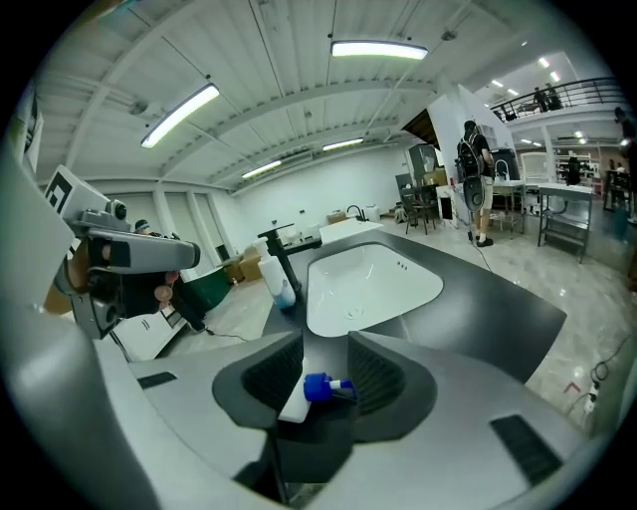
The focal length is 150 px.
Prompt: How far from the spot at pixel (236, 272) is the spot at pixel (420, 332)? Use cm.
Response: 363.2 centimetres.

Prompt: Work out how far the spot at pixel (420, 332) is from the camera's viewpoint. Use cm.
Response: 18.6 centimetres.

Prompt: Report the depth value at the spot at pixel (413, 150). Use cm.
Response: 341.3 centimetres.

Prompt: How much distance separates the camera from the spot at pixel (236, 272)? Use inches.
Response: 124.2 inches.

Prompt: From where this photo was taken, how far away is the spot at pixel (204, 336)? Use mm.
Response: 1630 millimetres.

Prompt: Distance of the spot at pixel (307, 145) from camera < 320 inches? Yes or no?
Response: Yes.

